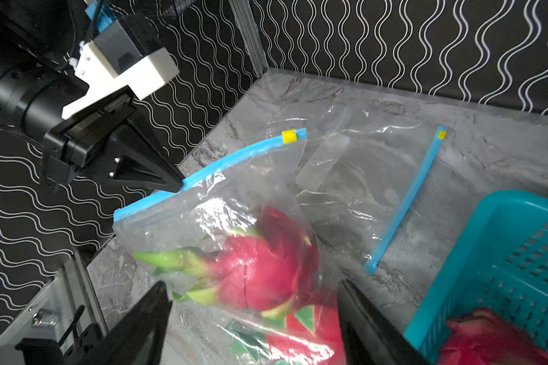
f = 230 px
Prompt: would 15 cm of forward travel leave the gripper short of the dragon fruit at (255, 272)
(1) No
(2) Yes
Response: 1

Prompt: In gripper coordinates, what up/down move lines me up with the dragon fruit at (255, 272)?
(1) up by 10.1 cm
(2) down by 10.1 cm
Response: 2

